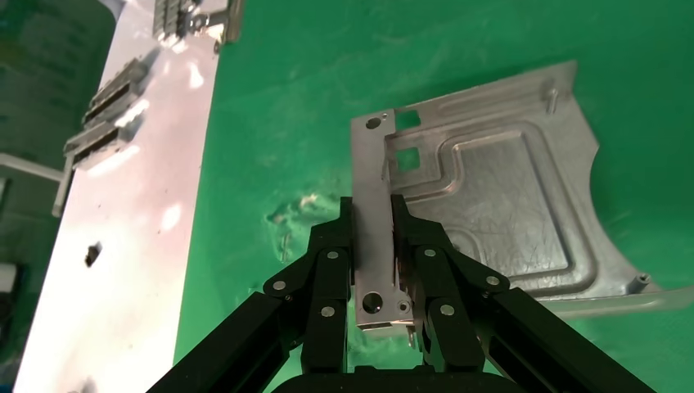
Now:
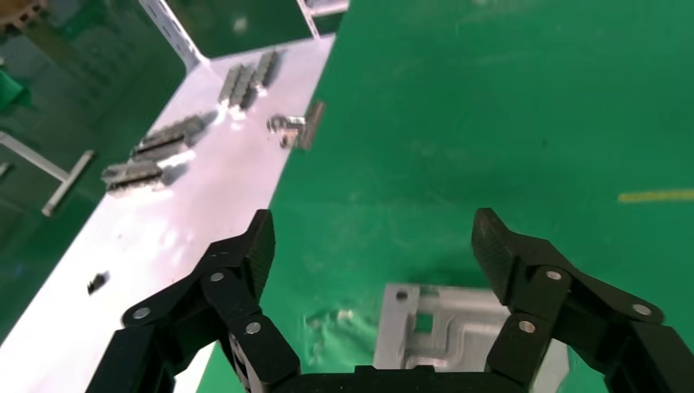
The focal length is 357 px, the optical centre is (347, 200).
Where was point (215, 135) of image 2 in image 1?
[161, 75]
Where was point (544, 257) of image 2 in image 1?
on the gripper
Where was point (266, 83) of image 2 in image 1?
[197, 1]
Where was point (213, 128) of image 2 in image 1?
[157, 68]
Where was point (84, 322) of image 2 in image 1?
[92, 294]
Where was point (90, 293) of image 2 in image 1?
[89, 265]
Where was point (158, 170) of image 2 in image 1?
[114, 129]
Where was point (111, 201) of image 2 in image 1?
[81, 174]
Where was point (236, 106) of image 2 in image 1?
[172, 36]
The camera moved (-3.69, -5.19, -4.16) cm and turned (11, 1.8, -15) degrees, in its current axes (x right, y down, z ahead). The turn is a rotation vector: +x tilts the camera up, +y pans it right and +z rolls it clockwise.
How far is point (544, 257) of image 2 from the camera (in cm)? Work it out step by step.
Same point in image 1: it moves with the camera, so can't triangulate
Estimated depth ≈ 11.9 cm
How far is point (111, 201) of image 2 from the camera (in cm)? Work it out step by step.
Same point in image 1: (81, 174)
Lens distortion: small
Corrected for the turn = (81, 174) rotated by (-11, -1.8, 15) degrees = (74, 172)
Shift in x = 74 - 111 = -37 px
Pixels from centre = 74 - 347 = -273 px
Depth = (focal length · move right - pixels from centre · move ahead) / shift = (357 · (-3.69) - (-273) · (-4.16)) / (-37) = (-1317.33 - 1135.68) / (-37) = -2453.01 / (-37) = 66.3 cm
